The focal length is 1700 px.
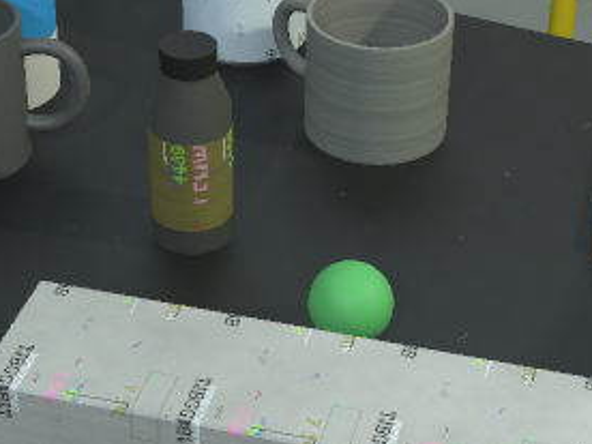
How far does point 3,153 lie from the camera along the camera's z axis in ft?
3.173

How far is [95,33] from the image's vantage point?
1116mm

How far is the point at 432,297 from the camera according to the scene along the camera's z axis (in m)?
0.889

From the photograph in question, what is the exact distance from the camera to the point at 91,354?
0.541 m

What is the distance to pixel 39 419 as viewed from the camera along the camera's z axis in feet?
1.744
